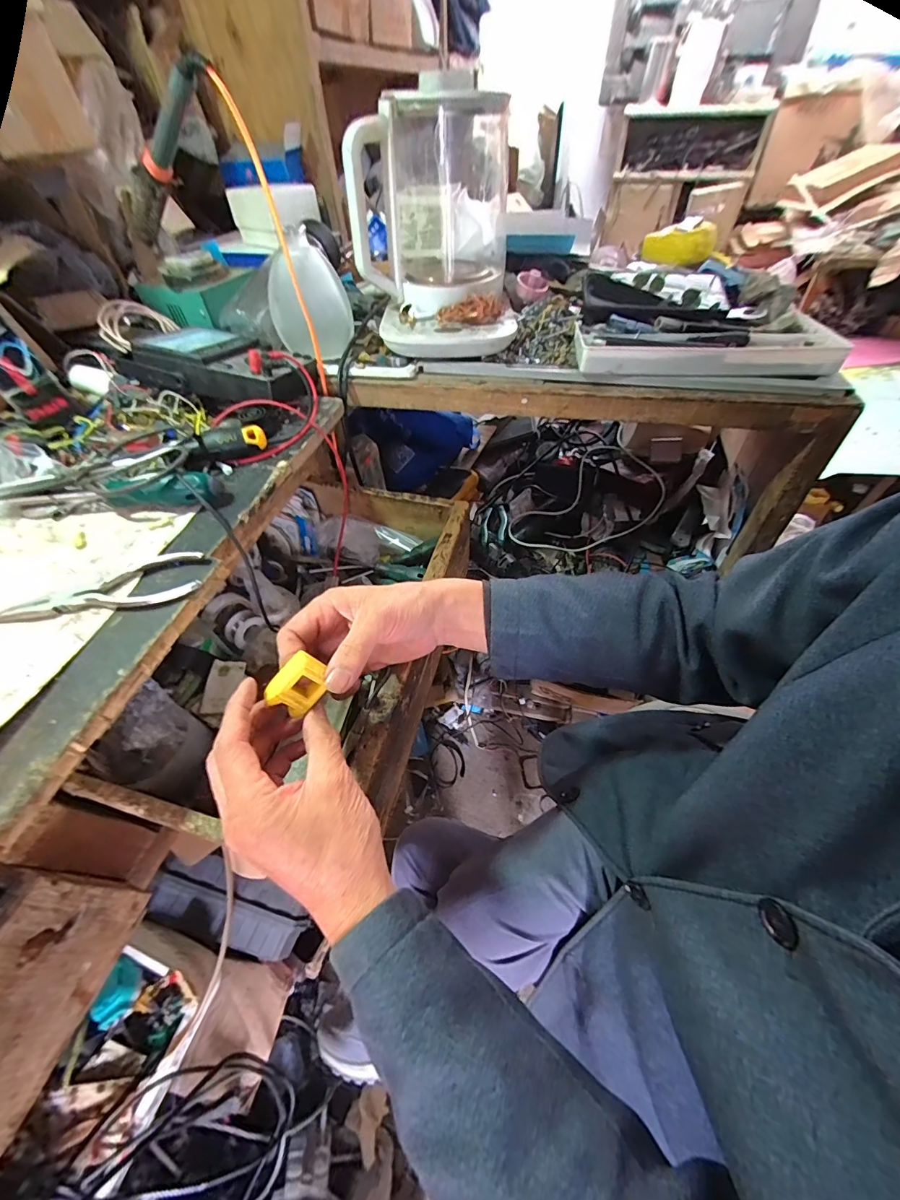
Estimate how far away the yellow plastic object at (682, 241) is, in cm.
57.7
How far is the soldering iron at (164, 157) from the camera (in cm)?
46.2
